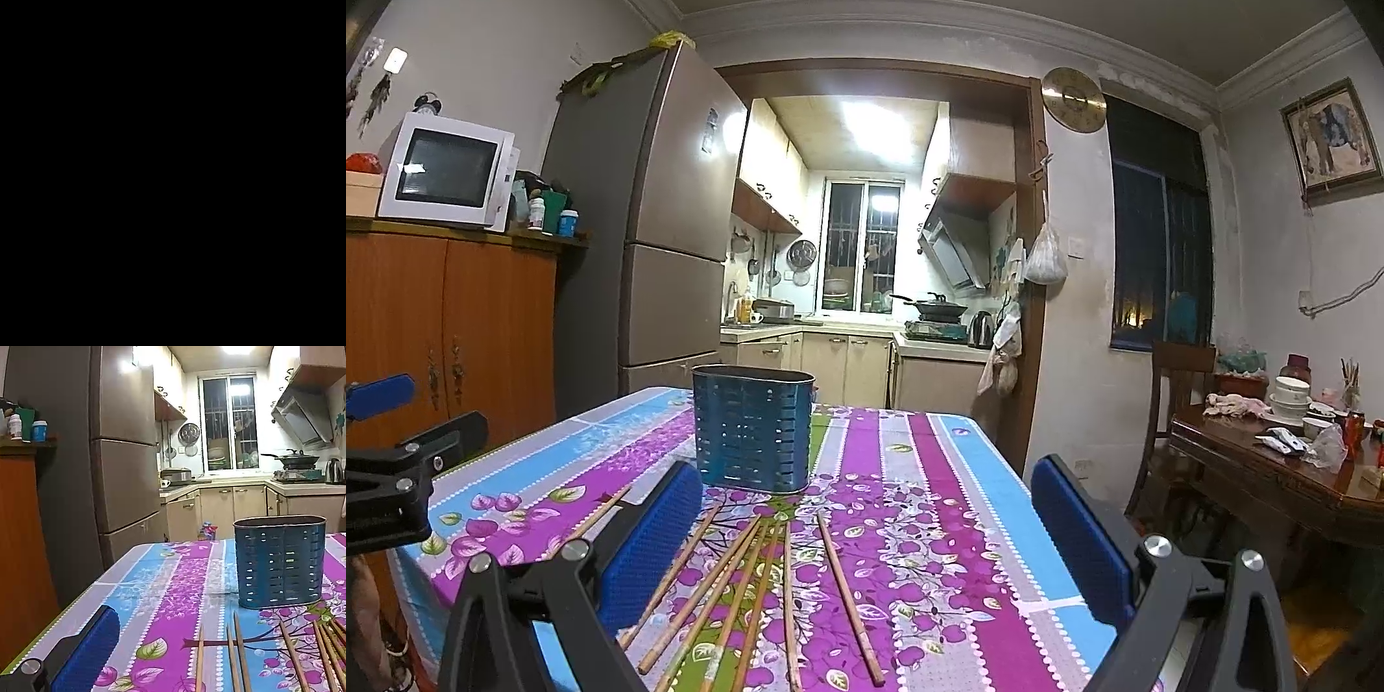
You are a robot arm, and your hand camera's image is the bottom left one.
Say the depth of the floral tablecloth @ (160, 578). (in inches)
24.7in
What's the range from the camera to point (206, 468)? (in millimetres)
3761mm
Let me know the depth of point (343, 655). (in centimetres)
27.1cm
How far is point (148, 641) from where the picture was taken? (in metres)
0.388m
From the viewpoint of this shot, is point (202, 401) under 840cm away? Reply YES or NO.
YES
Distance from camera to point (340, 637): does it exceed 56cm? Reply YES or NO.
NO
